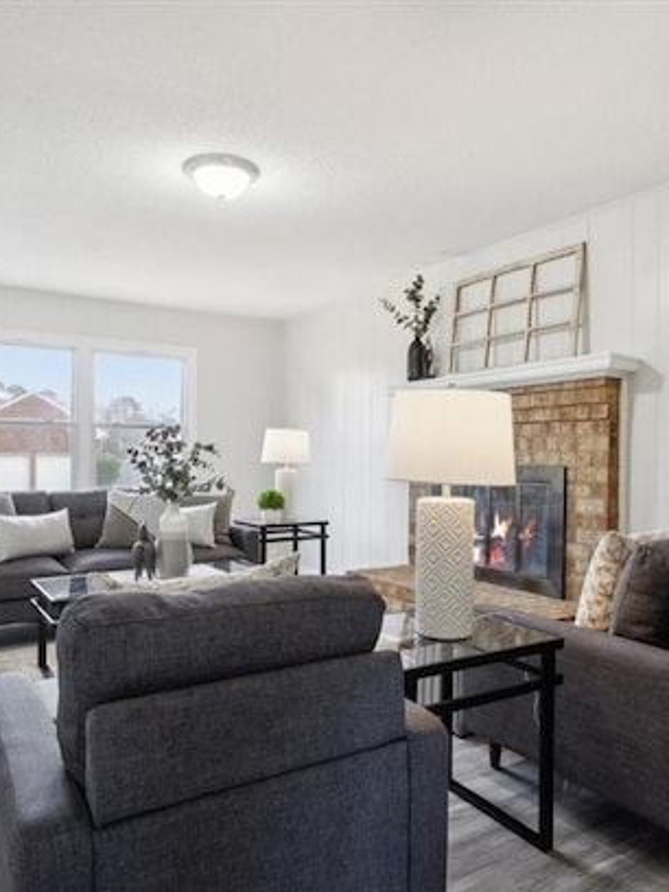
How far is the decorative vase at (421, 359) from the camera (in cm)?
488.3
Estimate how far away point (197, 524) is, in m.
5.002
